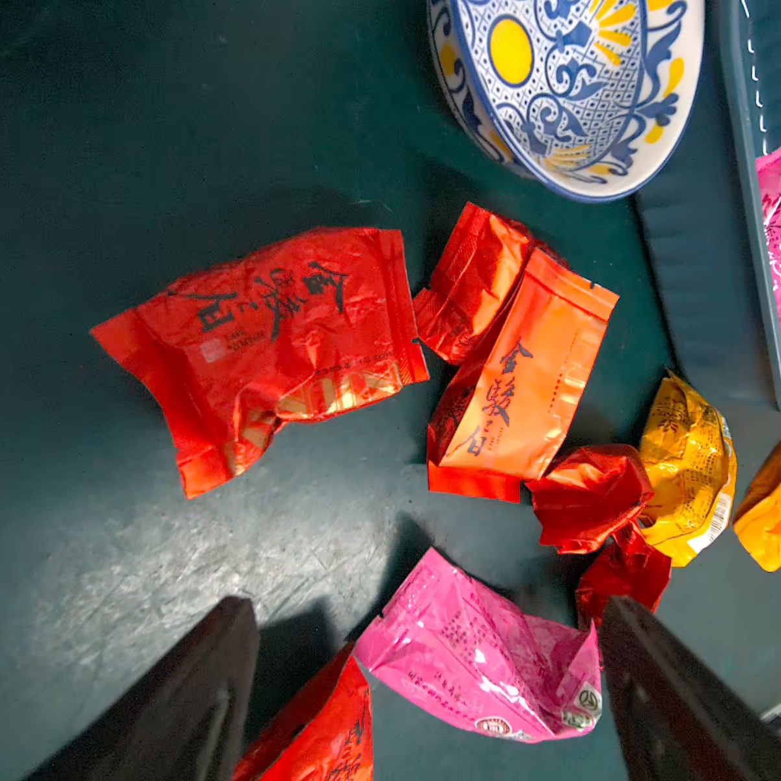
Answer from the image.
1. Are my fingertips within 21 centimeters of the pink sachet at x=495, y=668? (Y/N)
Y
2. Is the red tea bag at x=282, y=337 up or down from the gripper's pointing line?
up
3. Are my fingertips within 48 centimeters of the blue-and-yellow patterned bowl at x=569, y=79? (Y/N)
Y
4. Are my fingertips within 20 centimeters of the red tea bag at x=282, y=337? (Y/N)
Y
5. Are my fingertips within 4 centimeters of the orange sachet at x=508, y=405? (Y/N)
N
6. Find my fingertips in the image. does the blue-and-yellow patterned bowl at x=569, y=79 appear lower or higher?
higher
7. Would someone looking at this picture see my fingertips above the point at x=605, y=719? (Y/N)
Y
